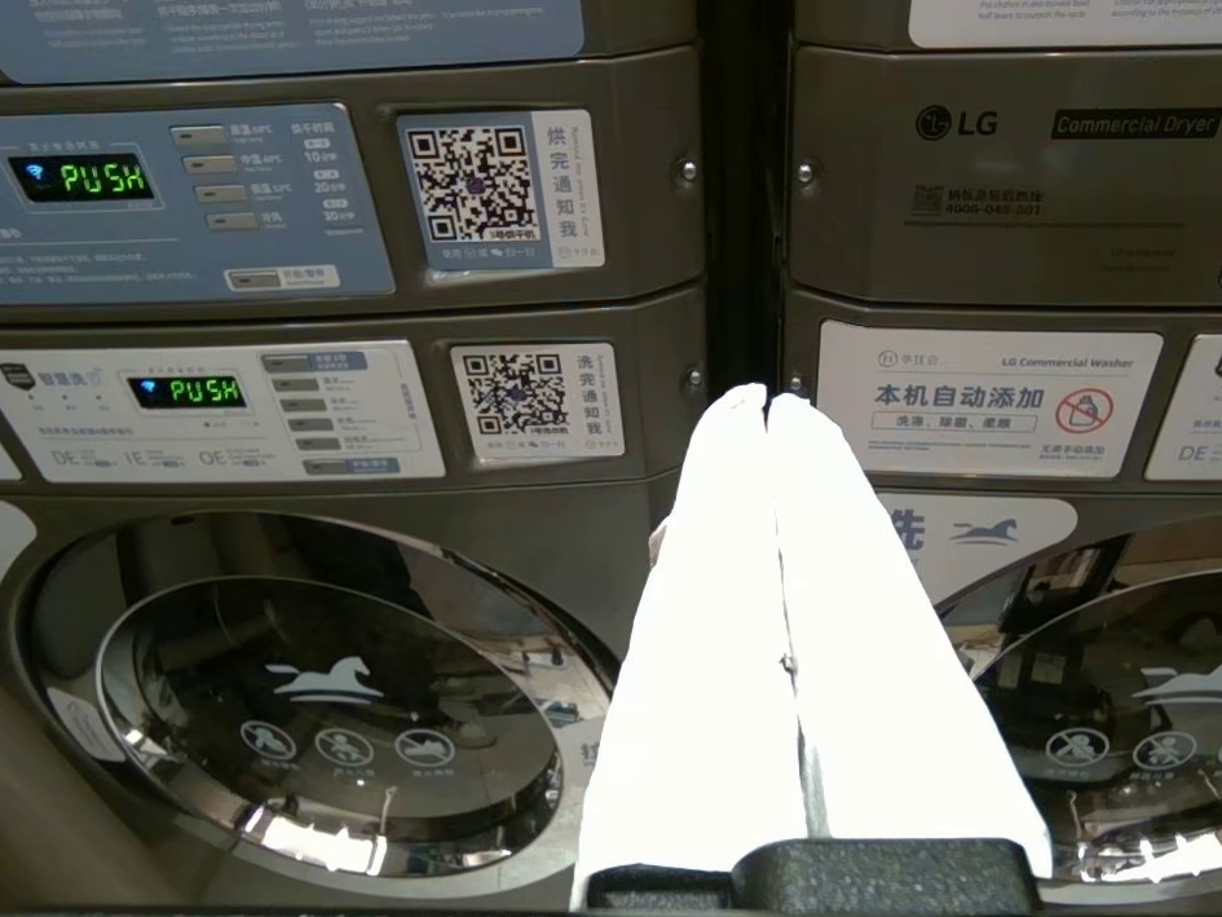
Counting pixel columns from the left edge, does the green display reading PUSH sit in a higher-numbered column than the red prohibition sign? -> No.
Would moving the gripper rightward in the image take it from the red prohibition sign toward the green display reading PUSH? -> No.
